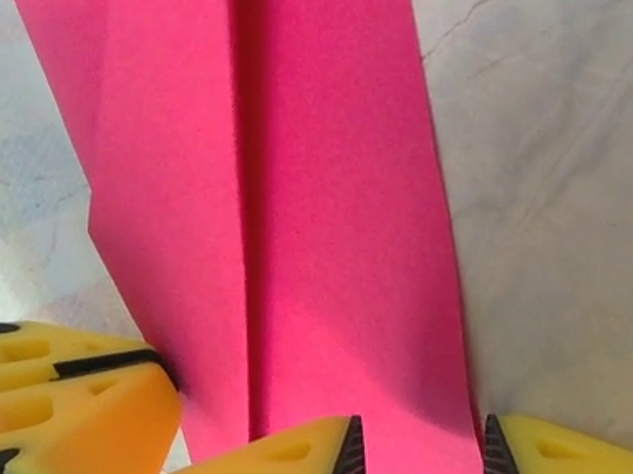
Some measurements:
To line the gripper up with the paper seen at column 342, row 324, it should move 13 millimeters left and 9 millimeters up.
